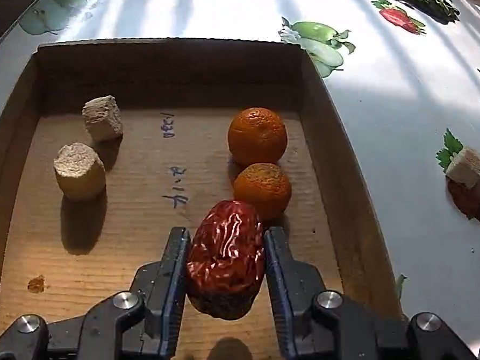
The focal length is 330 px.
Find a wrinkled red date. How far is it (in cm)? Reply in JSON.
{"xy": [227, 254], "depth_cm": 10.2}
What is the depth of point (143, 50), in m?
0.219
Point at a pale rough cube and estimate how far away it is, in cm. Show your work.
Pixel: (101, 114)
Endpoints: (96, 97), (108, 140)
Apparent size = sqrt((108 - 96)^2 + (140 - 97)^2) = 45 px
True size ≈ 2.7 cm
Distance from the camera = focal length * true size / apparent size = 330 * 2.7 / 45 = 19.8 cm
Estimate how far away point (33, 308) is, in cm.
13.7
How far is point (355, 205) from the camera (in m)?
0.168
